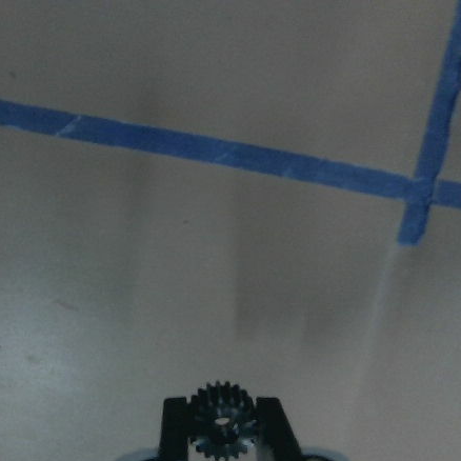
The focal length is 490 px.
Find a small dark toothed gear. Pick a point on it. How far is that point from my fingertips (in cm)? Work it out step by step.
Where the fingertips would meet: pixel (221, 428), depth ≈ 16.0 cm
Small dark toothed gear: pixel (223, 415), depth ≈ 15.2 cm
Ahead = object depth - fingertip depth = 15.2 - 16.0 = -0.8 cm
Right of the fingertips ≈ 0.0 cm
Down from the fingertips ≈ -0.7 cm
Total distance = √(ahead² + right² + down²) = √((-0.8)² + 0.0² + (-0.7)²) = 1.1 cm
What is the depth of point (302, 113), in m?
0.186
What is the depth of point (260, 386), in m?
0.206
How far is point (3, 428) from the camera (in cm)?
21.6
